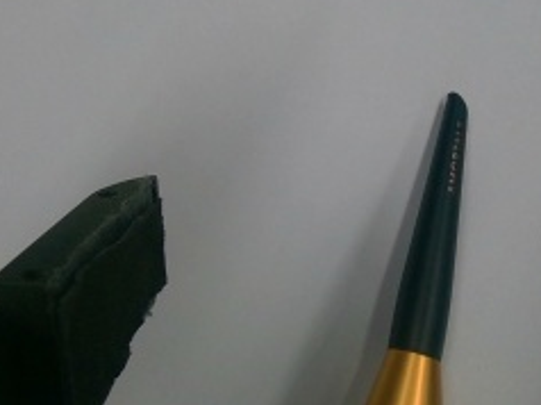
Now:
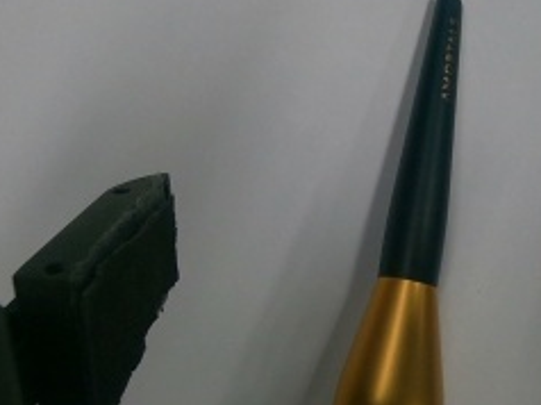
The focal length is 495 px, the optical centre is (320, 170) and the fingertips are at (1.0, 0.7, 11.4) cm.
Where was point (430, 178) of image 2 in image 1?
[436, 262]
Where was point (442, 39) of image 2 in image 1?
[448, 141]
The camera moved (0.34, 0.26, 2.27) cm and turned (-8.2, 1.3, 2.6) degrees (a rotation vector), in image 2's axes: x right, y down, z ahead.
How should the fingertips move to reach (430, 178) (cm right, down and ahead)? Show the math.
Match in image 1: (436, 262)
Lens distortion: small
Corrected for the turn = (436, 262) rotated by (8.2, -1.3, -2.6) degrees = (425, 185)
Disparity in y = 185 - 178 = 7 px, too small to triangulate
Depth ≈ 14.3 cm
Right of the camera = (x - centre x) · depth / focal length = (430 - 320) · 14.3 / 495 = 3.2 cm
Down from the camera = (y - centre y) · depth / focal length = (178 - 170) · 14.3 / 495 = 0.2 cm
Offset = (right, down, depth) - fingertips = (3.2, 0.2, 14.3) - (1.0, 0.7, 11.4) = (2.2, -0.5, 2.9) cm
Would the fingertips close on that exact spot? no
